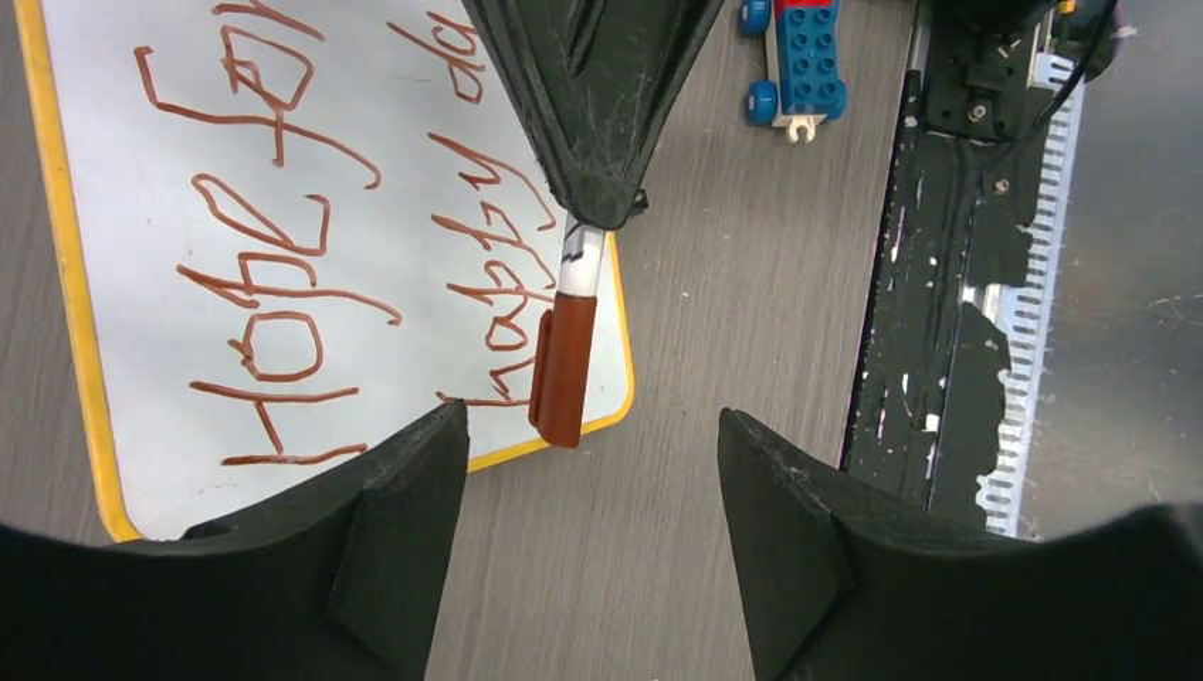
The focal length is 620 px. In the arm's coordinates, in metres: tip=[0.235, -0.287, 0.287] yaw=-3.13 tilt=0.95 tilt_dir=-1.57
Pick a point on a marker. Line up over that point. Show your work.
Marker: pixel (565, 325)
Going straight down, the gripper lands at: (590, 415)
Error right in the image ≈ -0.007 m
Error up in the image ≈ 0.023 m
Image right, in the arm's axes = (cos(yaw), sin(yaw)) = (cos(-3.13), sin(-3.13)) = (-1.000, -0.012)
Image up, in the arm's axes = (-sin(yaw), cos(yaw)) = (0.012, -1.000)
Move = error right * image right + error up * image up = -0.007 * (-1.000, -0.012) + 0.023 * (0.012, -1.000) = (0.007, -0.023) m
New position = tip + move = (0.235, -0.287) + (0.007, -0.023) = (0.242, -0.310) m
Length of the move = sqrt(0.007^2 + (-0.023)^2) = 0.024 m
Already lined up (within 0.02 m)? 0.024 >= 0.02, so no
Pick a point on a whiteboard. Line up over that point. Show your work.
Whiteboard: pixel (311, 241)
Going straight down, the gripper lands at: (590, 415)
Error right in the image ≈ -0.114 m
Error up in the image ≈ 0.066 m
Image right, in the arm's axes = (cos(yaw), sin(yaw)) = (cos(-3.13), sin(-3.13)) = (-1.000, -0.012)
Image up, in the arm's axes = (-sin(yaw), cos(yaw)) = (0.012, -1.000)
Move = error right * image right + error up * image up = -0.114 * (-1.000, -0.012) + 0.066 * (0.012, -1.000) = (0.115, -0.065) m
New position = tip + move = (0.235, -0.287) + (0.115, -0.065) = (0.350, -0.352) m
Length of the move = sqrt(0.115^2 + (-0.065)^2) = 0.132 m
Already lined up (within 0.02 m)? 0.132 >= 0.02, so no
